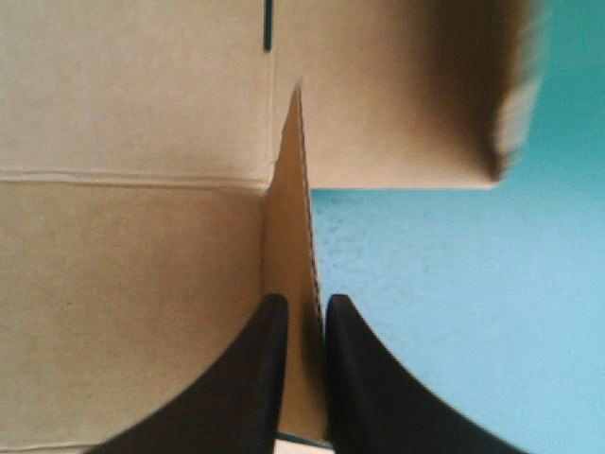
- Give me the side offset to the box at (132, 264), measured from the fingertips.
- 8.1 cm left, roughly.
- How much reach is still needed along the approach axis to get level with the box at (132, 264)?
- 9.3 cm forward.
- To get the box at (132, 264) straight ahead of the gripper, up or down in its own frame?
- It's down in the gripper's frame.
